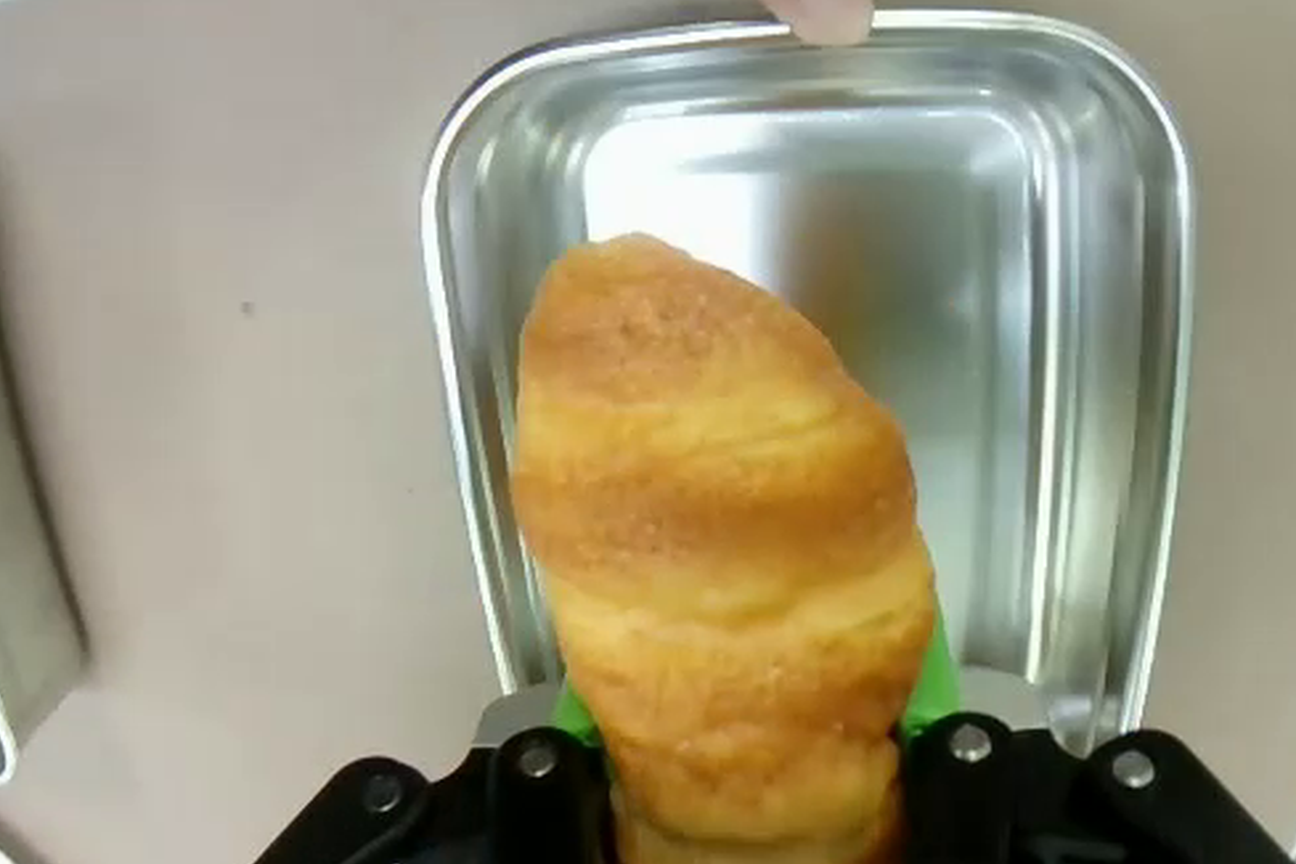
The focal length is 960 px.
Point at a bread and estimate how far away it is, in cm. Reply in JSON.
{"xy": [716, 587], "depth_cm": 9.8}
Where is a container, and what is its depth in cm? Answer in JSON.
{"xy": [1056, 292], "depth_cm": 19.3}
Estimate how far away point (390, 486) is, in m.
0.229
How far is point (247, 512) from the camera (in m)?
0.237
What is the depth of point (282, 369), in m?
0.222
